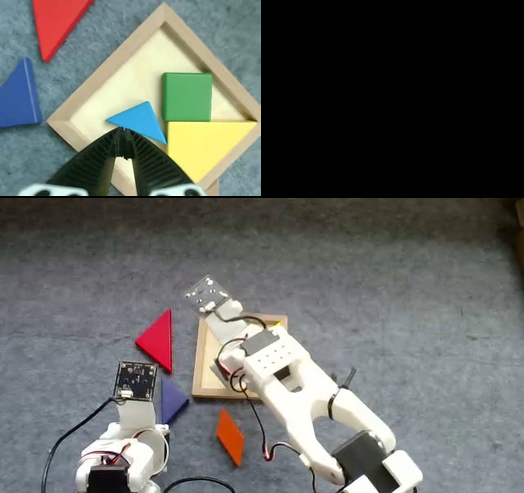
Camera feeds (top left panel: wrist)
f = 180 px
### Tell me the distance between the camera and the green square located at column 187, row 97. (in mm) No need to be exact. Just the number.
134

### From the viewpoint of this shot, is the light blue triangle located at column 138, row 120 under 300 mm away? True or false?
True

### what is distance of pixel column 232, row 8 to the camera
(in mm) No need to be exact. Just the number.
143

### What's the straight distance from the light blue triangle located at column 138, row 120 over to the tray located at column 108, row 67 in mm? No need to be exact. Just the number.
44

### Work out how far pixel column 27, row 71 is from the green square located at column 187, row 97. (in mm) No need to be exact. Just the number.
115

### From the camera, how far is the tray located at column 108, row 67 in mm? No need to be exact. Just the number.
131

